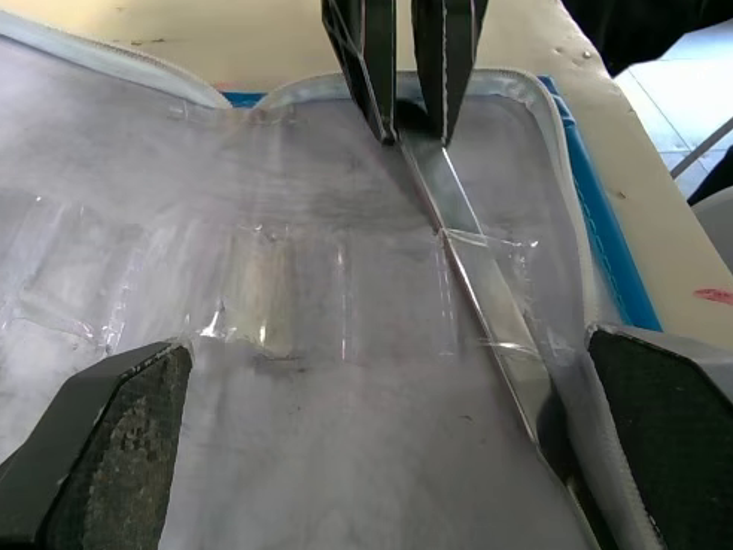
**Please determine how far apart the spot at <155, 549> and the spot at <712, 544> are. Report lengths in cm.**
7.0 cm.

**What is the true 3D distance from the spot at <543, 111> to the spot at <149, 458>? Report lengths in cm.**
12.7 cm.

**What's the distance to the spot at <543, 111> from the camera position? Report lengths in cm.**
15.5 cm.

